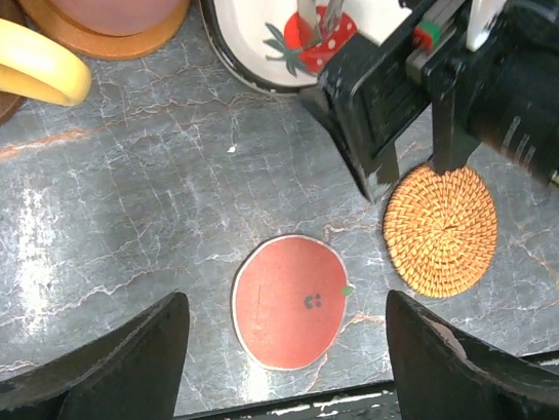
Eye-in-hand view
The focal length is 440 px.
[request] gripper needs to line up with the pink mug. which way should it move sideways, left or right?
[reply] left
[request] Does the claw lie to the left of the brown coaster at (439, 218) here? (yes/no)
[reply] yes
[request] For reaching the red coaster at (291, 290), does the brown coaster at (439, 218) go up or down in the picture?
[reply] down
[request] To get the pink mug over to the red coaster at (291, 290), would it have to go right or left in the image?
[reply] right
